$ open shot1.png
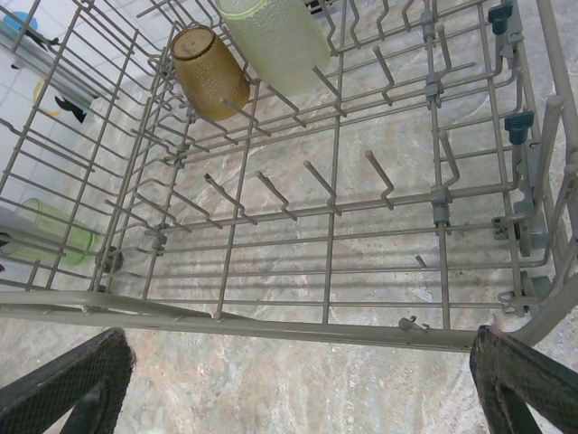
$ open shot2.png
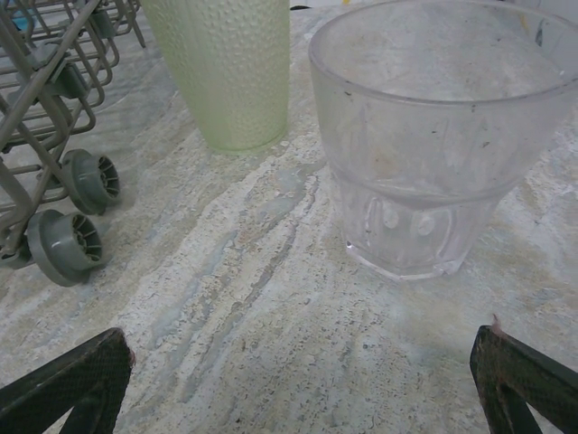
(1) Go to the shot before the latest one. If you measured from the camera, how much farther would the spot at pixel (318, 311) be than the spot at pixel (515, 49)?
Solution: ~0.078 m
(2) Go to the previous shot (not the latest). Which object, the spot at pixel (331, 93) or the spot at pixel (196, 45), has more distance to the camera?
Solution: the spot at pixel (331, 93)
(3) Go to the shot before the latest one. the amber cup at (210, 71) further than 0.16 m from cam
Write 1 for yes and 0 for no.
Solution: 1
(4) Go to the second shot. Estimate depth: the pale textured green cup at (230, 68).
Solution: ~0.181 m
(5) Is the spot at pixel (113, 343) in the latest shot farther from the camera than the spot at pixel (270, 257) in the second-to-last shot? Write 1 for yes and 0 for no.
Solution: 0
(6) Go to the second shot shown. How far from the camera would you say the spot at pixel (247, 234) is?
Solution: ~0.181 m
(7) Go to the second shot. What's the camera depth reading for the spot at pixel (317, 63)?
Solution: ~0.107 m
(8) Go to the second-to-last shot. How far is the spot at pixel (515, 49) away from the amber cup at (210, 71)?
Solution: ~0.268 m
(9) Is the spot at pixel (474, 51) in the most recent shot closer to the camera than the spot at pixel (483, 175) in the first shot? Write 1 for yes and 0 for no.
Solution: 1
